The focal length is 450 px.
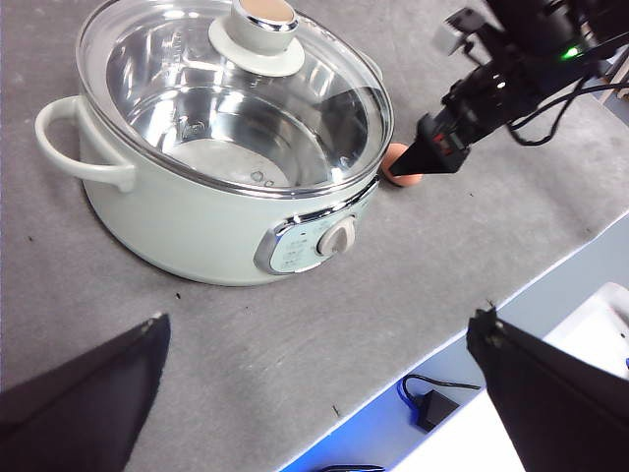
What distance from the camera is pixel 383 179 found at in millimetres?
546

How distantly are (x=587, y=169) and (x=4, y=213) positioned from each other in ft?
2.543

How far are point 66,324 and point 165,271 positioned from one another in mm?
83

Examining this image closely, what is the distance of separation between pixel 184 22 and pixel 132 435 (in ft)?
1.173

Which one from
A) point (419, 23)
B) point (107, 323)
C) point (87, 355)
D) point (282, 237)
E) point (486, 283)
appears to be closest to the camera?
point (87, 355)

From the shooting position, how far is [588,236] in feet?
2.011

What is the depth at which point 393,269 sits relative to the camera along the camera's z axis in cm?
46.6

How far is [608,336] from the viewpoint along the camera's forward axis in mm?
501

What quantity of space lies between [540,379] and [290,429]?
278 millimetres

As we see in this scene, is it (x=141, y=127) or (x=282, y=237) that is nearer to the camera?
(x=282, y=237)

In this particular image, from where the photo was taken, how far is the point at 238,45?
30.2 centimetres

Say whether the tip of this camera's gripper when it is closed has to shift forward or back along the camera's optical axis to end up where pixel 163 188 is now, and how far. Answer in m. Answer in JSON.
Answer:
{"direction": "forward", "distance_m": 0.156}

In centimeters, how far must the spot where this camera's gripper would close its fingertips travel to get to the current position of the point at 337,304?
29.0

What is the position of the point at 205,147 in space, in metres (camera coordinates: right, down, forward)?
(-0.119, -0.091, 0.458)

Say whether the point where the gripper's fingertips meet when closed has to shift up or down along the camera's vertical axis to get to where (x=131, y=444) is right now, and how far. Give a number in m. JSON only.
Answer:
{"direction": "down", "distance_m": 0.024}

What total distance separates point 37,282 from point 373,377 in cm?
28.2

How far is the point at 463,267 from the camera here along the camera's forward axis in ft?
1.643

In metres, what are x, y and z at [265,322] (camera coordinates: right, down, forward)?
(-0.049, 0.074, 0.387)

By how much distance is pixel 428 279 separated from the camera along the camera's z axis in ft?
1.557

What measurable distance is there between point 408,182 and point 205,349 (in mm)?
309

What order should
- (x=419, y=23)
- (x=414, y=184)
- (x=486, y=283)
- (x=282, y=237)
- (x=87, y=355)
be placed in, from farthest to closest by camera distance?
(x=419, y=23)
(x=414, y=184)
(x=486, y=283)
(x=282, y=237)
(x=87, y=355)

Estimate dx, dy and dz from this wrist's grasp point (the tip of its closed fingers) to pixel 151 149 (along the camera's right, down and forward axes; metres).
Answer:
(-0.105, -0.080, 0.144)

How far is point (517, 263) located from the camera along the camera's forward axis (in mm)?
534

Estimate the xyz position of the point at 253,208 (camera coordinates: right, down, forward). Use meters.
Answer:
(-0.045, -0.018, 0.291)

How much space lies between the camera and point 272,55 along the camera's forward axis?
12.06 inches

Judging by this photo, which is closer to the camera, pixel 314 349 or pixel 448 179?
pixel 314 349

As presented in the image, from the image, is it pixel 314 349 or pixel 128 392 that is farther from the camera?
pixel 314 349
